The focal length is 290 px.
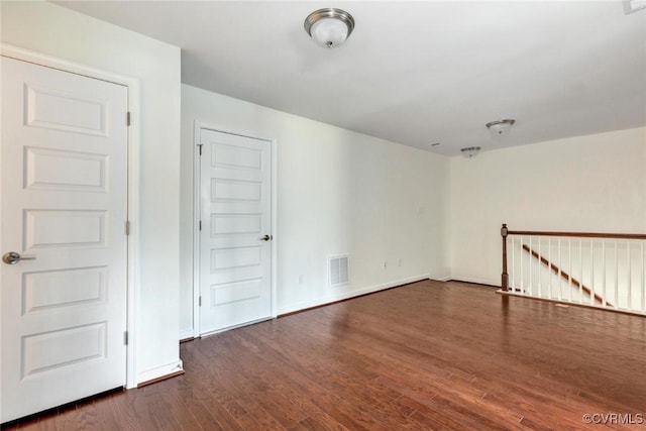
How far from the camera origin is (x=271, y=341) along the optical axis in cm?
286

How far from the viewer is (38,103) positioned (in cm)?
179

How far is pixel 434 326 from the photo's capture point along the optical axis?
328cm

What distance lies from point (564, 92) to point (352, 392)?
3.48 metres

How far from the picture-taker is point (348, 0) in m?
1.76

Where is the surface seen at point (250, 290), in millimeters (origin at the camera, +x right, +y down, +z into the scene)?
(-824, 853, 3357)

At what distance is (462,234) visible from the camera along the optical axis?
20.2 ft

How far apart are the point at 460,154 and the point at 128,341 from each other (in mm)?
6146

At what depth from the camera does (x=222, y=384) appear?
2143mm

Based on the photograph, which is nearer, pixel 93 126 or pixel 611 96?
pixel 93 126

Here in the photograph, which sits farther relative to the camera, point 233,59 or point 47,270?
point 233,59

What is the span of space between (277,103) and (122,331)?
2.63 m

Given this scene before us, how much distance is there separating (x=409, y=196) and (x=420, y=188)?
0.40 m

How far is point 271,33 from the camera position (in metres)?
2.09

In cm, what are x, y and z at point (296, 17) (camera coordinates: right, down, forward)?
(-18, -130, 193)

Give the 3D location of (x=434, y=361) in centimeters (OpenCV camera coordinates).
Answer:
(93, 123, 246)

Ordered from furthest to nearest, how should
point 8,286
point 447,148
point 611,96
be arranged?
point 447,148 > point 611,96 > point 8,286

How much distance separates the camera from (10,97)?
1702 millimetres

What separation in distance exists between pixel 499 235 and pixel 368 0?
206 inches

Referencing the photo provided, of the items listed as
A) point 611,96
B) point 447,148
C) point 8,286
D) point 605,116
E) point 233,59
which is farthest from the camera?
point 447,148

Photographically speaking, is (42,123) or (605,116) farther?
(605,116)

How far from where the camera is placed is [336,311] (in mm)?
3805

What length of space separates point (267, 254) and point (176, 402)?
5.82 ft
